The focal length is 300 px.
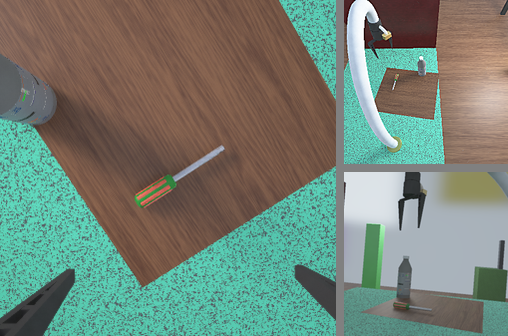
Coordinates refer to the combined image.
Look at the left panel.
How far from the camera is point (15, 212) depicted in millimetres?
427

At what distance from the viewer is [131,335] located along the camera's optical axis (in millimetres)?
450

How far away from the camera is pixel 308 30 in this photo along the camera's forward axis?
1.439ft

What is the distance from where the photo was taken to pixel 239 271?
17.89 inches

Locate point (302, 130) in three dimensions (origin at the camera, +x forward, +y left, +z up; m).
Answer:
(0.447, -0.197, 0.055)

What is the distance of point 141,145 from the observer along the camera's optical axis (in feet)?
1.42

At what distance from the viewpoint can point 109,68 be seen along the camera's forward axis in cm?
42.3

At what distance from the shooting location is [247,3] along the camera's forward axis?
1.412 ft

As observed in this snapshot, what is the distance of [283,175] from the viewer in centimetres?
44.9

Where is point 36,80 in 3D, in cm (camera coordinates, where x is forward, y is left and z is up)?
(35.7, 16.0, 10.6)

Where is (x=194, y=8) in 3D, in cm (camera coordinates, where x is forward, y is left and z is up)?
(42.6, -3.5, 22.4)

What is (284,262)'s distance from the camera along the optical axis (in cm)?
45.8
